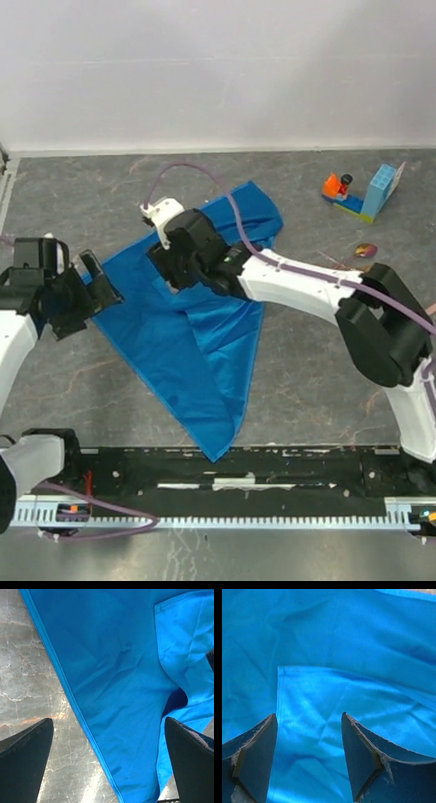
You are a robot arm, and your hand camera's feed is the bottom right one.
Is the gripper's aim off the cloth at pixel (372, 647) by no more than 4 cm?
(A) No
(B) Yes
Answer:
(A) No
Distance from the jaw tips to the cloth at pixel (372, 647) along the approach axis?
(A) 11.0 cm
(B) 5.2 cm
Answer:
(A) 11.0 cm
